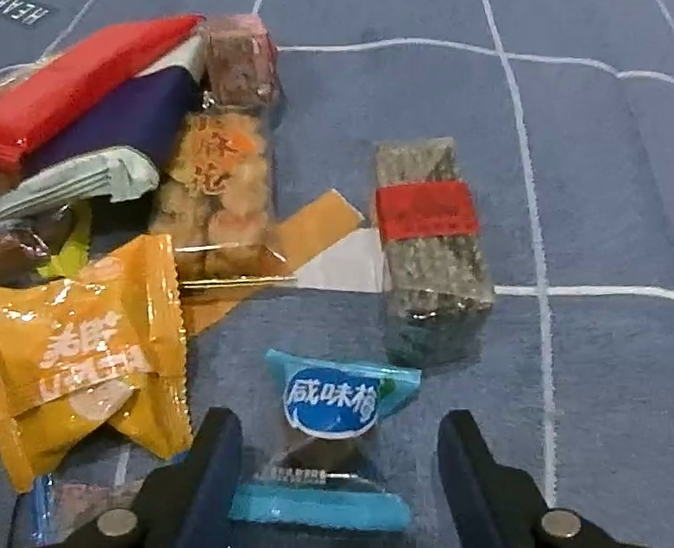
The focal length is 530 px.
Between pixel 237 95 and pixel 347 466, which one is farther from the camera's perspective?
pixel 237 95

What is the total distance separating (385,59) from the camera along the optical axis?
0.231m

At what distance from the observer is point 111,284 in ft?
0.461

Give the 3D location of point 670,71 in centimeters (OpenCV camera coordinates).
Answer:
(17.6, -10.7, 22.5)

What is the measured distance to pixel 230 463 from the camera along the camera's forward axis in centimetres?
9.9

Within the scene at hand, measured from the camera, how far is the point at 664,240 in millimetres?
172

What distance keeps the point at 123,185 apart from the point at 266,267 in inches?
2.06

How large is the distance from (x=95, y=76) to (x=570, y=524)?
0.681ft

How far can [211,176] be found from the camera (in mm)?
176

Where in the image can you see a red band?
[426, 211]

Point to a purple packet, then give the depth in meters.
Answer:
[115, 116], 0.173 meters

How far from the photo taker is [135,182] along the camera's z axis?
6.04 inches

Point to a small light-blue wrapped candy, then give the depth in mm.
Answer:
(330,435), 121 mm

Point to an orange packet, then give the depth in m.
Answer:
(72, 366), 0.129 m

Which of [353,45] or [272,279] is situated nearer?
[272,279]

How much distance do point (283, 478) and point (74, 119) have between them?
151 mm

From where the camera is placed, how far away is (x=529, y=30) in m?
0.242

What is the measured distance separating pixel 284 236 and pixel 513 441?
3.97 inches

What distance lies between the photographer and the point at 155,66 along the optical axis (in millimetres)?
199

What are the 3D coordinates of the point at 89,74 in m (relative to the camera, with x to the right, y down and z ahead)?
(-0.096, -0.077, 0.179)

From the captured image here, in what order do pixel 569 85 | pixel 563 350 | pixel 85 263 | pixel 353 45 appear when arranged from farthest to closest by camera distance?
pixel 353 45 > pixel 569 85 > pixel 85 263 > pixel 563 350
